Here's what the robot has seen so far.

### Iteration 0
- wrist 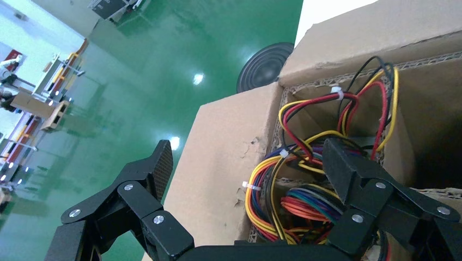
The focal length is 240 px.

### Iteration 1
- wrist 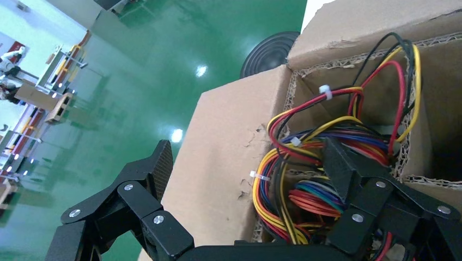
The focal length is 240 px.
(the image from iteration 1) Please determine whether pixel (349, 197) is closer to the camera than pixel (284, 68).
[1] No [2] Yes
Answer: [2] Yes
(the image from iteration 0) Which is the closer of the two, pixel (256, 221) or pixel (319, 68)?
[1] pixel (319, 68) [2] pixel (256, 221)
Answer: [2] pixel (256, 221)
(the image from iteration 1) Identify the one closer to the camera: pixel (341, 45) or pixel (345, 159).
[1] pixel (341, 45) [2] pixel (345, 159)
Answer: [2] pixel (345, 159)
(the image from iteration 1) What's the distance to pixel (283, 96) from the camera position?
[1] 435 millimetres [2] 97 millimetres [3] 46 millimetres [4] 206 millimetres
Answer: [4] 206 millimetres
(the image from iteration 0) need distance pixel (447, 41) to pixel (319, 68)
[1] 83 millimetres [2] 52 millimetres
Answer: [1] 83 millimetres
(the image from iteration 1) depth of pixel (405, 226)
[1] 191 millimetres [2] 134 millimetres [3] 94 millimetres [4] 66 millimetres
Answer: [3] 94 millimetres
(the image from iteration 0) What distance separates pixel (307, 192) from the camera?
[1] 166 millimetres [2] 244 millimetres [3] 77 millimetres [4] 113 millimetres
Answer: [1] 166 millimetres
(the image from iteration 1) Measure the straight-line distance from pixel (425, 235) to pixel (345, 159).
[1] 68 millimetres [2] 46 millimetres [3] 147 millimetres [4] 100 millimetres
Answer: [2] 46 millimetres
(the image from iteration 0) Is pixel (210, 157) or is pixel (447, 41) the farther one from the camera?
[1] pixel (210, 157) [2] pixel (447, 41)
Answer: [1] pixel (210, 157)
